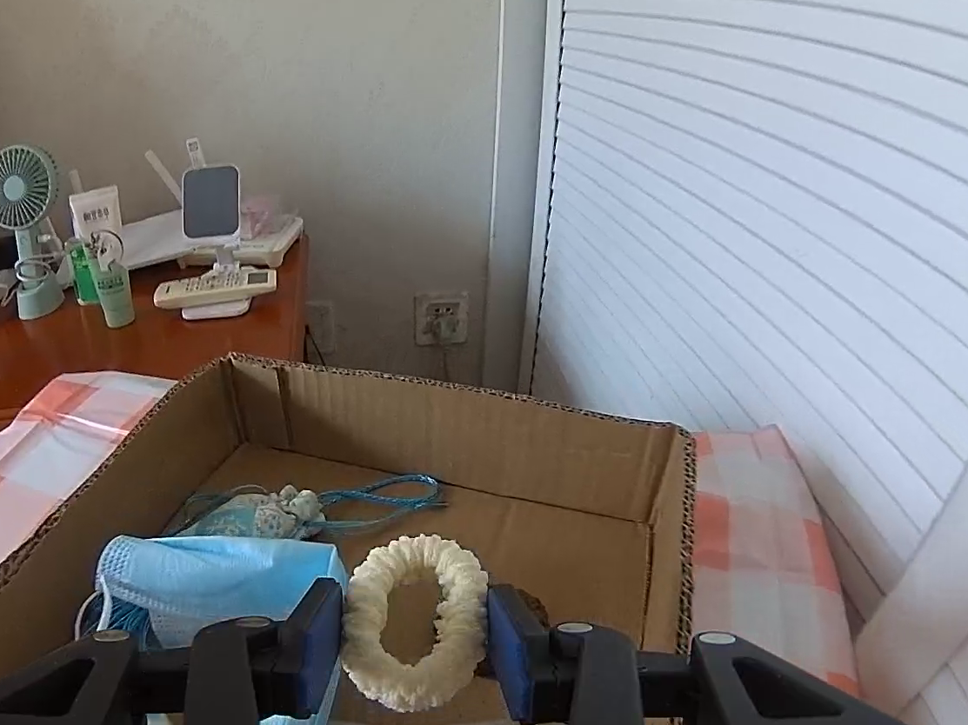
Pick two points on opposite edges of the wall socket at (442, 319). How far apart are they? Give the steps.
Physical size ≈ 8.6 cm
Edge pixels: (415, 319), (468, 319)
Apparent size = 468 - 415 = 53 px
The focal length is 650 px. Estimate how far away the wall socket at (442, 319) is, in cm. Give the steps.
Distance from the camera = focal length * physical size / apparent size = 650 * 8.6 / 53 = 105.5 cm
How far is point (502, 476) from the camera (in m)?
0.339
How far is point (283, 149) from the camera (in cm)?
83.1
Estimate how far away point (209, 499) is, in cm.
34.2
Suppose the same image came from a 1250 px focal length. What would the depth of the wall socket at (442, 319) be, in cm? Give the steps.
Distance from the camera = focal length * physical size / apparent size = 1250 * 8.6 / 53 = 202.8 cm
